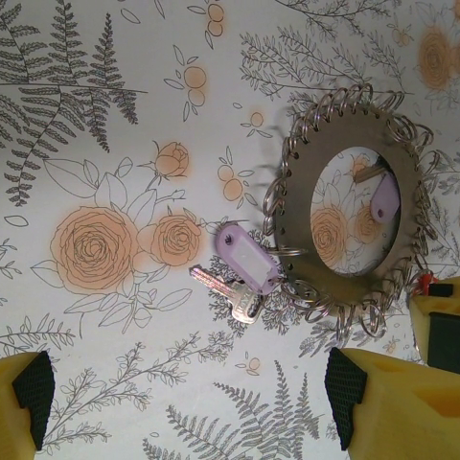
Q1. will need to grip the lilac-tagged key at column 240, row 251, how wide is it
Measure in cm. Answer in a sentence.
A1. A gripper closing on the lilac-tagged key at column 240, row 251 needs an opening of about 2.0 centimeters.

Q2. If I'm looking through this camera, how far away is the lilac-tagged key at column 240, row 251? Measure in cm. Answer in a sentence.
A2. Along the camera's viewing axis, the lilac-tagged key at column 240, row 251 is 20.4 centimeters out.

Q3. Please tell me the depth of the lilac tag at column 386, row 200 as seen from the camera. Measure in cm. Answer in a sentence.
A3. The lilac tag at column 386, row 200 has a depth from the camera of 26.4 centimeters.

